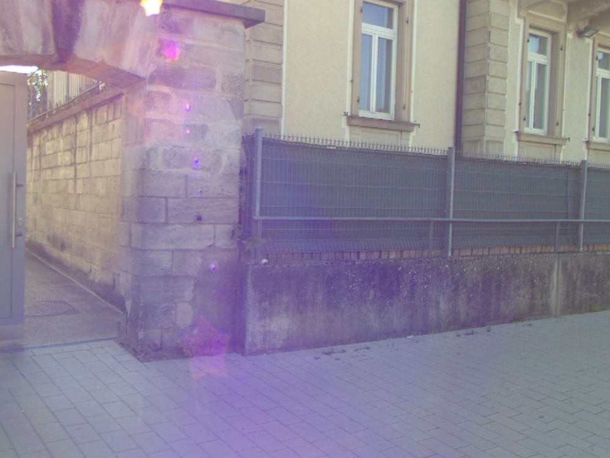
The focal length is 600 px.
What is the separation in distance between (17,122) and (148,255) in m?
1.55

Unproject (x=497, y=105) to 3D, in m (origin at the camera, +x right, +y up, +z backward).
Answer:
(3.51, 2.23, -11.90)

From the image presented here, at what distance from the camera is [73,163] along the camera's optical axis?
7.63 m

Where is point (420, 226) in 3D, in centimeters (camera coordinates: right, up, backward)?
(119, 3, -668)

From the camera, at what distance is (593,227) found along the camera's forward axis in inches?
349

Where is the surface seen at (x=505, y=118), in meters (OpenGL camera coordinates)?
(3.76, 2.05, -12.27)

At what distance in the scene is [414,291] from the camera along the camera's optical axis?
638 centimetres

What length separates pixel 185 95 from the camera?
15.6ft

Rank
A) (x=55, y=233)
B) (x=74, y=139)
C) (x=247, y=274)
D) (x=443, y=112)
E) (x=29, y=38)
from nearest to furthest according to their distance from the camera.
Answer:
(x=29, y=38), (x=247, y=274), (x=74, y=139), (x=55, y=233), (x=443, y=112)

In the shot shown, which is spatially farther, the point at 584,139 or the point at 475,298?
the point at 584,139

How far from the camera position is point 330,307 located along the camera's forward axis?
18.4ft

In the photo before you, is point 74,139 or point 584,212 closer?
point 74,139

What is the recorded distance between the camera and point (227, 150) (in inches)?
199

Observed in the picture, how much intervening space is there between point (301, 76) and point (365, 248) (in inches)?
171

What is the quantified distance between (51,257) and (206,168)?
497 centimetres

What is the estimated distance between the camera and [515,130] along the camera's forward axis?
12312 millimetres

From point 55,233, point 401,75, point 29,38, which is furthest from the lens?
point 401,75

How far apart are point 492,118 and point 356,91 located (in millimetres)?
2583

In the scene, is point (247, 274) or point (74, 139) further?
point (74, 139)

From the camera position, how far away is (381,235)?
6.29m

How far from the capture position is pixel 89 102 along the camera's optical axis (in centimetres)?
694

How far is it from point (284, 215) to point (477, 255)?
102 inches

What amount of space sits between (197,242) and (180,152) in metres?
0.73
